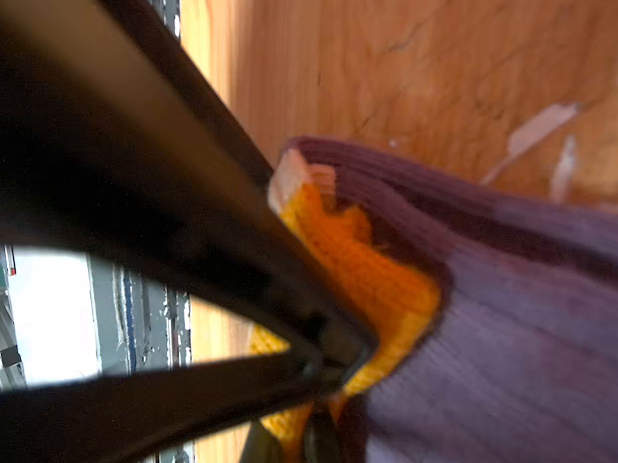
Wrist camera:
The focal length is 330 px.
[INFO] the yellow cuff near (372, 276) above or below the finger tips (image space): above
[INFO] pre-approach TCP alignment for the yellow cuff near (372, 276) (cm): 2 right; 5 up
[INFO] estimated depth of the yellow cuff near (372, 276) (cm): 7
